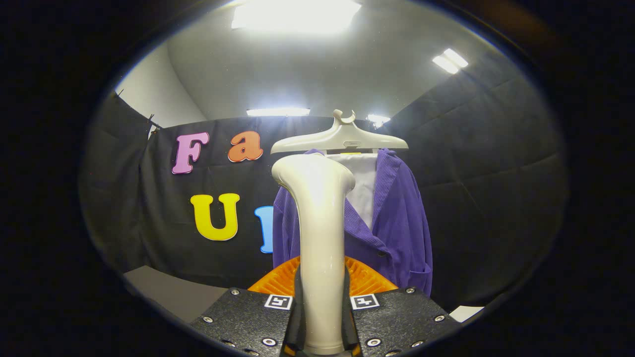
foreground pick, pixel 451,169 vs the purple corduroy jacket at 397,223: the purple corduroy jacket at 397,223
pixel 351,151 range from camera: 16.6 in
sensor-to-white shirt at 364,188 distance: 14.5 in
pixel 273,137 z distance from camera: 40.6 in
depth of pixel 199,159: 31.8 in
